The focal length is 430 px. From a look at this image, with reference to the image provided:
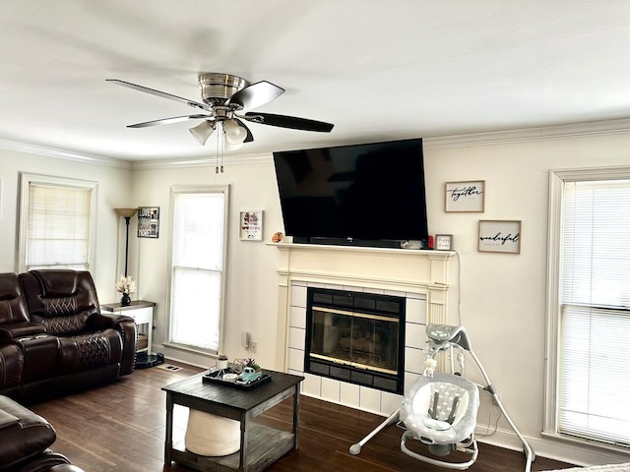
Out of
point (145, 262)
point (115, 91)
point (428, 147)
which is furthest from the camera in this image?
point (145, 262)

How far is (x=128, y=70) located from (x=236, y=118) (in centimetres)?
62

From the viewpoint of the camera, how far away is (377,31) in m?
1.81

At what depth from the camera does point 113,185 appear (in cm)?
562

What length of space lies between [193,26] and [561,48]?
1.61 metres

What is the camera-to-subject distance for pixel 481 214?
351cm

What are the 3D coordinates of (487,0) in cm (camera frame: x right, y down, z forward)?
(62, -84, 155)

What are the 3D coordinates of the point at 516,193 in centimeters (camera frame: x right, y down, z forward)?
(156, -33, 337)

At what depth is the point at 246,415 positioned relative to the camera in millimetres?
2660

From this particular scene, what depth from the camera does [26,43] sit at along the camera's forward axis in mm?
2049

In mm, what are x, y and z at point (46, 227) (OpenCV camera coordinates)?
(-3057, -95, 4945)

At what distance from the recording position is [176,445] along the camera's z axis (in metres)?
3.13

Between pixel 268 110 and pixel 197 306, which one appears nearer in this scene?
pixel 268 110

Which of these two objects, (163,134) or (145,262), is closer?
(163,134)

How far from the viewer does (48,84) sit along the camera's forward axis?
264 centimetres

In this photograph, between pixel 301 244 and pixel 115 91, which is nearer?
pixel 115 91

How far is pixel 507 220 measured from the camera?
340cm

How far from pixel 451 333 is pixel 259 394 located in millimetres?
1398

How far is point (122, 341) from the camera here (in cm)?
452

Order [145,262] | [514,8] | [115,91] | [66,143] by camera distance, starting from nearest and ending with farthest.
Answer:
1. [514,8]
2. [115,91]
3. [66,143]
4. [145,262]

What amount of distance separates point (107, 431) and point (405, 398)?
7.55 feet

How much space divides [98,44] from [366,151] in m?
2.19

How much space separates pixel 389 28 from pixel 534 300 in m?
2.44
